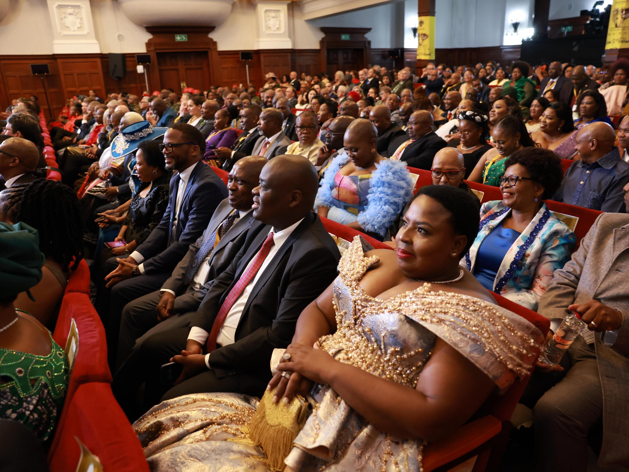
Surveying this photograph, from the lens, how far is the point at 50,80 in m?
13.7

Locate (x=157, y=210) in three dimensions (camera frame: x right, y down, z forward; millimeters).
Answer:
(-1214, -196, 3367)

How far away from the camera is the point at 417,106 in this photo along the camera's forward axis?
18.5 feet

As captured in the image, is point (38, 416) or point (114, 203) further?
point (114, 203)

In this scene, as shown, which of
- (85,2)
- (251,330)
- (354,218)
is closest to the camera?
(251,330)

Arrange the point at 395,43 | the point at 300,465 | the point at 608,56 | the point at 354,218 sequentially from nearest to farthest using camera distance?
1. the point at 300,465
2. the point at 354,218
3. the point at 608,56
4. the point at 395,43

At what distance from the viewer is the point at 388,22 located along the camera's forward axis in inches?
747

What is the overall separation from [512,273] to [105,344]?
1.75 meters

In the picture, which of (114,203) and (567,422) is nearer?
(567,422)

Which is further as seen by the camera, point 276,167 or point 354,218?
point 354,218

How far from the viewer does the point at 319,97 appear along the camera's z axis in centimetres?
812

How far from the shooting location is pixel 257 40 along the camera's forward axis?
16002mm

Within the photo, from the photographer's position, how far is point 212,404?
153cm

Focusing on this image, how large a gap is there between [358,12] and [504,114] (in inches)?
618

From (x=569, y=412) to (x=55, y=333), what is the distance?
194cm

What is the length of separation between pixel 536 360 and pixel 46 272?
6.32 ft

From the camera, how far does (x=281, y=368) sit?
4.45 ft

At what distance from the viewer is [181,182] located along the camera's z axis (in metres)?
3.21

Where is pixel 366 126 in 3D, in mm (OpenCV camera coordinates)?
(368, -775, 3040)

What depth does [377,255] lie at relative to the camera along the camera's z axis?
5.15 ft

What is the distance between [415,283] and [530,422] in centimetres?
111

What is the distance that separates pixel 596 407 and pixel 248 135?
474 cm

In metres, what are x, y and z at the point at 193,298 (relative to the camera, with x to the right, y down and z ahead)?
(-0.65, 0.34, 2.35)
